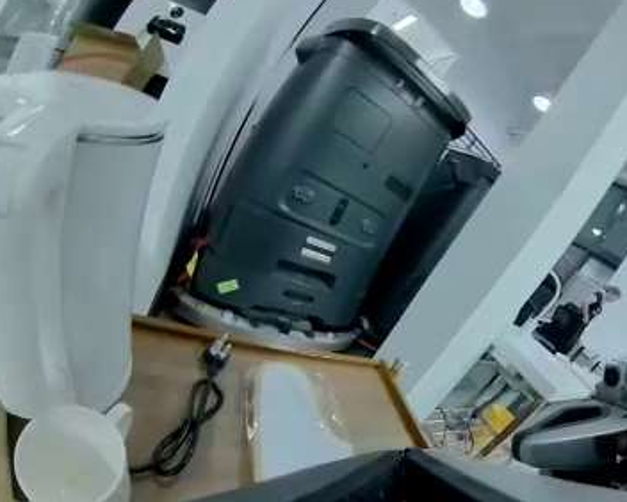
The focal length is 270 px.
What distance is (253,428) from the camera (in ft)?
0.89

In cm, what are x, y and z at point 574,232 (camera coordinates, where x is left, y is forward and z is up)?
(-75.9, 57.8, 11.2)

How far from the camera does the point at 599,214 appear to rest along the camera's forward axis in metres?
3.95

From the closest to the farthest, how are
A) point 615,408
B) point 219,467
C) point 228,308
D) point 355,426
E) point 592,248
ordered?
1. point 615,408
2. point 219,467
3. point 355,426
4. point 228,308
5. point 592,248

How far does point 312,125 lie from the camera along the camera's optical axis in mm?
721

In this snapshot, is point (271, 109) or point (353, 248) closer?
point (271, 109)

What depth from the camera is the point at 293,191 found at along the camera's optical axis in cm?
77.5

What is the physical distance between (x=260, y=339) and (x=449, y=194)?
0.94m

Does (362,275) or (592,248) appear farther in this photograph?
(592,248)

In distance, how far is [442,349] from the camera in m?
0.67

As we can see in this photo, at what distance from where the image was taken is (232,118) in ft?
3.52

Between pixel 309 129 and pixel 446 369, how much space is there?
2.642ft

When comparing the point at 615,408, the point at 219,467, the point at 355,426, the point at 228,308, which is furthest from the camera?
the point at 228,308

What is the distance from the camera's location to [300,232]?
32.21 inches

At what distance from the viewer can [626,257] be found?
9.387ft

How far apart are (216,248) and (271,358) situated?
51.9 centimetres

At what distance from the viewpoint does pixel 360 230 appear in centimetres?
86.7

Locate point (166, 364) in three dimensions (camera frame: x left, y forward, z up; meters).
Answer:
(0.189, 0.314, -0.126)

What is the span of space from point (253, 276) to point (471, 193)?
89.1 centimetres

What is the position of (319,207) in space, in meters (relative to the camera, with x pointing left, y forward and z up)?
(-0.016, 0.805, 0.125)

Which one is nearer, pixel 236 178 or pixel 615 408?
pixel 615 408

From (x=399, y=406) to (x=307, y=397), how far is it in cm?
17.5

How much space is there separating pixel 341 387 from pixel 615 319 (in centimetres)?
548.8
